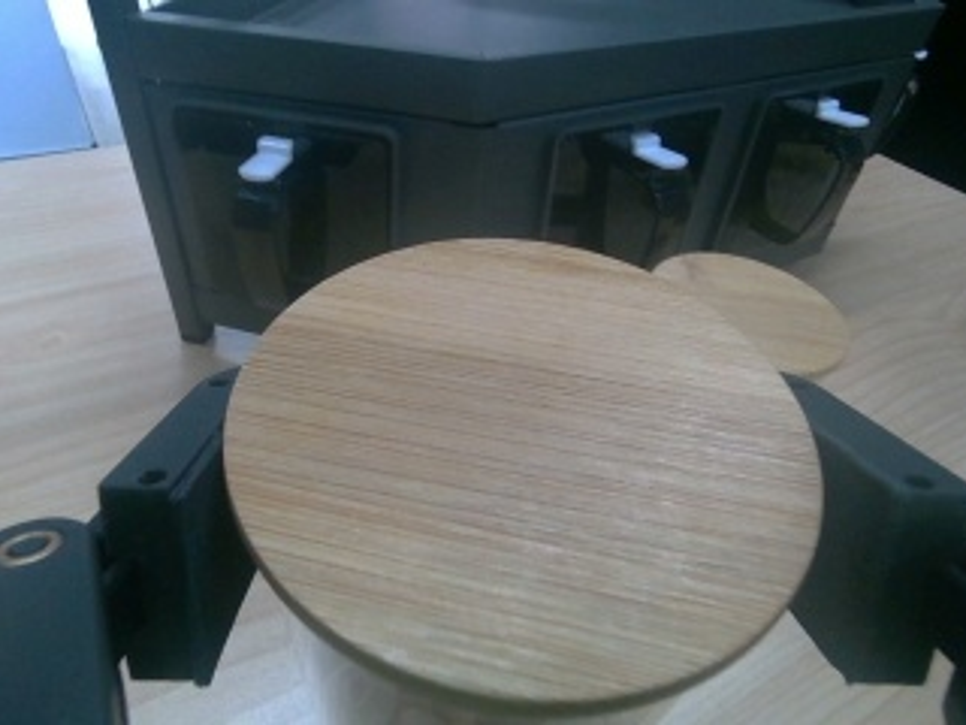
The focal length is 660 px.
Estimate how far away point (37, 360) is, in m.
0.297
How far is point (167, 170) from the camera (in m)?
0.251
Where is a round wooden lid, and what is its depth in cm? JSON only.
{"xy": [774, 309], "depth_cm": 22.4}
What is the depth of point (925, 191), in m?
0.510
